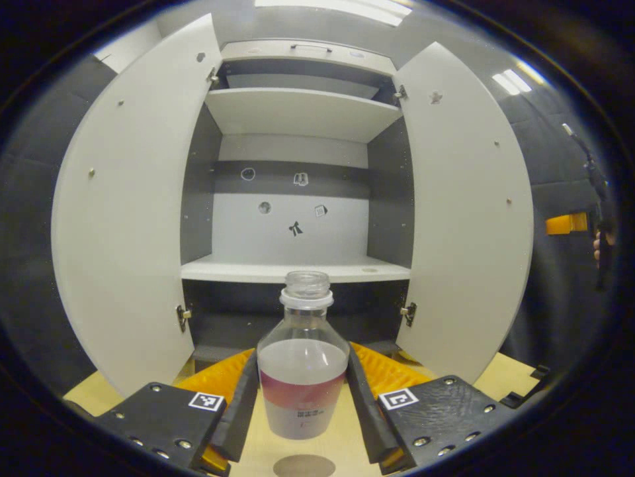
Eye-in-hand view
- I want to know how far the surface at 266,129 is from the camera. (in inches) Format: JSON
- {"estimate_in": 22.9}
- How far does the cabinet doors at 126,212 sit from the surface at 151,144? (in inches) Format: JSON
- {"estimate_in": 4.6}
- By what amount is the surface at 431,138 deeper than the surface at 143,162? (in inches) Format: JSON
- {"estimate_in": 6.2}
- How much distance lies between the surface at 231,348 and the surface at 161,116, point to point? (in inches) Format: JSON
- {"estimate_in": 20.4}
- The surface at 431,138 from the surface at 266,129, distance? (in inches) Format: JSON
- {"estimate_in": 19.3}
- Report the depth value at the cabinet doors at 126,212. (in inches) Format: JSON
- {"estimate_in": 6.7}
